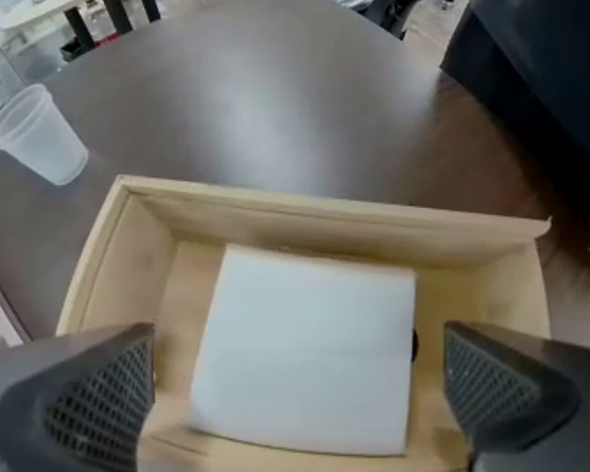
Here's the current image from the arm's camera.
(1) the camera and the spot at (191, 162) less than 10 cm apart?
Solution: nope
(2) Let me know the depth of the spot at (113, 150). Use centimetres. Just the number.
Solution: 23.8
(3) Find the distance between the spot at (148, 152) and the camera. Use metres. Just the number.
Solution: 0.234
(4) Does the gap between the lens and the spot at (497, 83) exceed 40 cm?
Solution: nope
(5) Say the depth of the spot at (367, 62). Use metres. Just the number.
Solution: 0.270
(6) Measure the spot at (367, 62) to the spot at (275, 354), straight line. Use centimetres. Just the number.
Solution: 31.7
